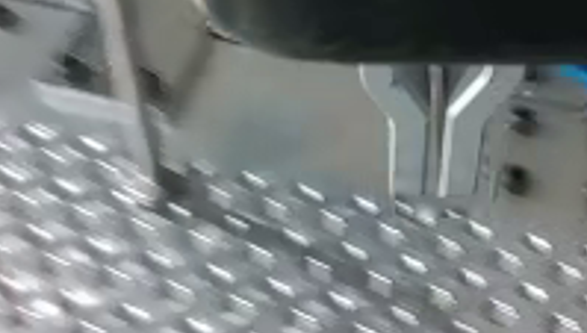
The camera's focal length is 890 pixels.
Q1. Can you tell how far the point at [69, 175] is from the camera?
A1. 32.1cm

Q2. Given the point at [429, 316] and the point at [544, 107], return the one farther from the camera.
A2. the point at [544, 107]

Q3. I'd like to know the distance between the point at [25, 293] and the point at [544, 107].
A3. 19.8cm

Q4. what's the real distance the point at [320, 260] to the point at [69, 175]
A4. 9.4cm

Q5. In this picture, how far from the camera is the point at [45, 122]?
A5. 33.7cm

